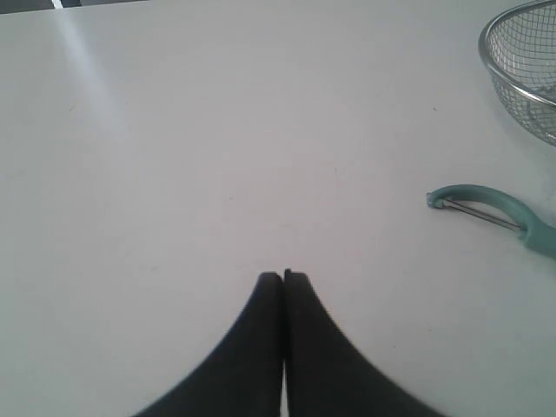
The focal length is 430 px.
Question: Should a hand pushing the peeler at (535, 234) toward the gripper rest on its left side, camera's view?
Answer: No

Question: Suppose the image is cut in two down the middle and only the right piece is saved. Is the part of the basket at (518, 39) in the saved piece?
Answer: Yes

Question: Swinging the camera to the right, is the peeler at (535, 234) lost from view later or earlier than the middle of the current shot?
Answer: Later

